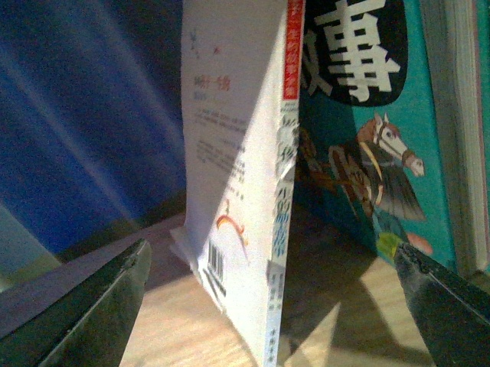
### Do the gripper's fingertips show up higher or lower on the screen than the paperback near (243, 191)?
lower

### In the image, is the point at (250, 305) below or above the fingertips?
below

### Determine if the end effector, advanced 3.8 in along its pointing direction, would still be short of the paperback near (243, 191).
nope

